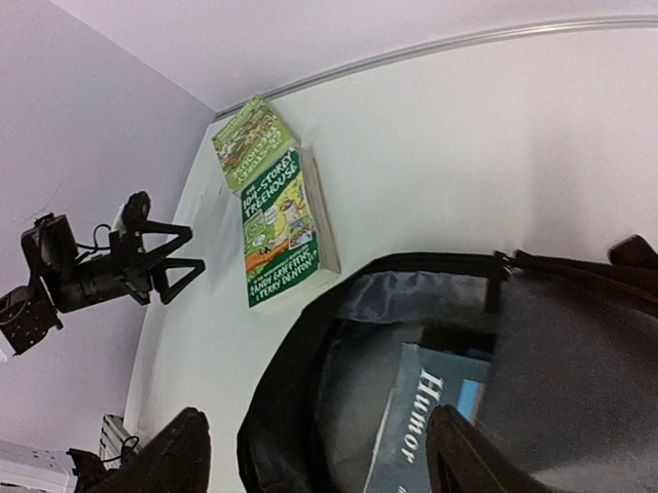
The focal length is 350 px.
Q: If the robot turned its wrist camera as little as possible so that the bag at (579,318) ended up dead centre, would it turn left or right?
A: right
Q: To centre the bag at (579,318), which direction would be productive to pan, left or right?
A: right
